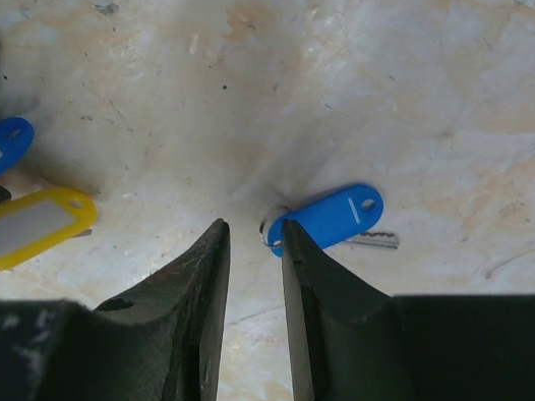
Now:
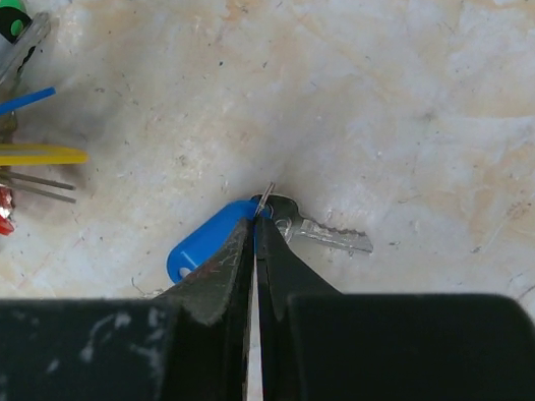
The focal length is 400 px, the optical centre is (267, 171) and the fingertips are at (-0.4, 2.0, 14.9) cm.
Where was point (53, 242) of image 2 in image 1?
[68, 252]
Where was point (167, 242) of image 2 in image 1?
[179, 247]
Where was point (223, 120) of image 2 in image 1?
[230, 144]
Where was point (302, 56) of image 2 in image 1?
[318, 77]
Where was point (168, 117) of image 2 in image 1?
[169, 143]
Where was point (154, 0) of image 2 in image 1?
[136, 14]
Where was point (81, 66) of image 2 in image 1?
[60, 93]
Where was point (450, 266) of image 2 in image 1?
[438, 251]
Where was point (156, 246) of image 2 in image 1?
[169, 250]
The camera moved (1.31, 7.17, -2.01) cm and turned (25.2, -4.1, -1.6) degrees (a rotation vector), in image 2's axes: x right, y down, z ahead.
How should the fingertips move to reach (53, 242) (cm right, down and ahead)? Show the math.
Match in image 1: (68, 252)
Lens distortion: small
Corrected for the turn = (68, 252) rotated by (-25.2, 4.1, 1.6) degrees = (60, 454)
Shift in y = 454 - 242 = 212 px
Pixels from centre = 454 - 171 = 283 px
Depth = (focal length * move down - pixels from centre * move ahead) / shift = (400 * 7.17 - 283 * (-2.01)) / 212 = (2868 - (-568.83)) / 212 = 3436.83 / 212 = 16.2 cm
Right of the camera = (x - centre x) * depth / focal length = (53 - 267) * 16.2 / 400 = -8.7 cm
Down from the camera = (y - centre y) * depth / focal length = (242 - 171) * 16.2 / 400 = 2.9 cm
Offset = (right, down, depth) - fingertips = (-8.7, 2.9, 16.2) - (-0.4, 2.0, 14.9) = (-8.3, 0.9, 1.3) cm
Would the fingertips close on that exact spot? no
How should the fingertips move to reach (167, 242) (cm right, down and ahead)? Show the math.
Match in image 1: (179, 247)
Lens distortion: small
Corrected for the turn = (179, 247) rotated by (-25.2, 4.1, 1.6) degrees = (189, 455)
Shift in y = 455 - 242 = 213 px
Pixels from centre = 455 - 171 = 284 px
Depth = (focal length * move down - pixels from centre * move ahead) / shift = (400 * 7.17 - 284 * (-2.01)) / 213 = (2868 - (-570.84)) / 213 = 3438.84 / 213 = 16.1 cm
Right of the camera = (x - centre x) * depth / focal length = (167 - 267) * 16.1 / 400 = -4.0 cm
Down from the camera = (y - centre y) * depth / focal length = (242 - 171) * 16.1 / 400 = 2.9 cm
Offset = (right, down, depth) - fingertips = (-4.0, 2.9, 16.1) - (-0.4, 2.0, 14.9) = (-3.6, 0.9, 1.2) cm
Would the fingertips close on that exact spot? maybe
